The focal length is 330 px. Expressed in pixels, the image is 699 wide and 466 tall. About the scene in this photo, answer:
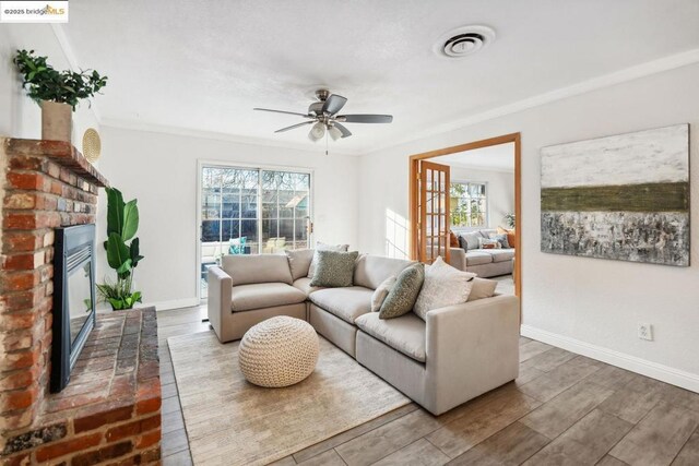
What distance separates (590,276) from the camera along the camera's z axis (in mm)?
2973

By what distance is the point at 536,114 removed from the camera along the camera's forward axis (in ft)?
11.0

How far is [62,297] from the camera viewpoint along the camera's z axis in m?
1.51

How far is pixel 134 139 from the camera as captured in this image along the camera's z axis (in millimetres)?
4285

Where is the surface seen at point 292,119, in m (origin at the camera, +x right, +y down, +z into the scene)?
(-0.73, -1.44, 4.16)

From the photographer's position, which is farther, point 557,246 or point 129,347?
point 557,246

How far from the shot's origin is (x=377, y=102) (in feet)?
11.5

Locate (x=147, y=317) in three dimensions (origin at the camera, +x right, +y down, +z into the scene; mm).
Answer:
(-1522, 635, 2471)

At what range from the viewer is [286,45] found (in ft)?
7.70

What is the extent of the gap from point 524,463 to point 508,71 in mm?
2801

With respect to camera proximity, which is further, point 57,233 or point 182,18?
point 182,18

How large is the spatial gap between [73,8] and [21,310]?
1823 mm

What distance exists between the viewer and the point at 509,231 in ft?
26.1

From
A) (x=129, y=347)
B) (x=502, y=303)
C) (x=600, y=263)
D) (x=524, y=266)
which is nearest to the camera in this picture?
(x=129, y=347)

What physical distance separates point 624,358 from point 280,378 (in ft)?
9.30

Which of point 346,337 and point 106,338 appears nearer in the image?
point 106,338

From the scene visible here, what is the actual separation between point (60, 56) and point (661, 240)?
15.1 feet

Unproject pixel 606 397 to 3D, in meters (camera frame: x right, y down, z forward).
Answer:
(1.80, 1.16, 2.29)

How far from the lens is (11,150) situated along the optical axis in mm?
1284

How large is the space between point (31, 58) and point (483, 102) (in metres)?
3.58

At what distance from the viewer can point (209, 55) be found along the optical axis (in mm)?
2500

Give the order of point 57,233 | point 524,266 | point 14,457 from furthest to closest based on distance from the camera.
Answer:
1. point 524,266
2. point 57,233
3. point 14,457

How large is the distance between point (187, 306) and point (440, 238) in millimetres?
3894
